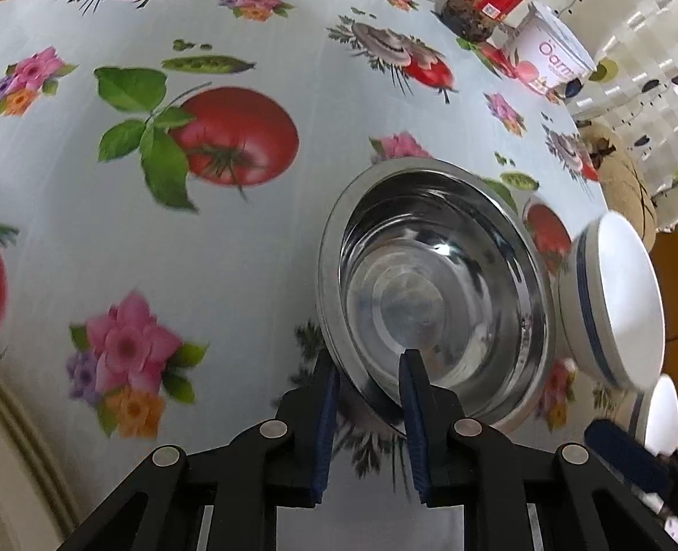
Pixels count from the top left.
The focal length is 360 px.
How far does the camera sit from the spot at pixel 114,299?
12.2 cm.
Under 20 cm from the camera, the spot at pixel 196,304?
Yep.
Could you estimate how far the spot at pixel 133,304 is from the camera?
12.5 cm.
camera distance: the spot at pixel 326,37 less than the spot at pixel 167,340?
Nope.
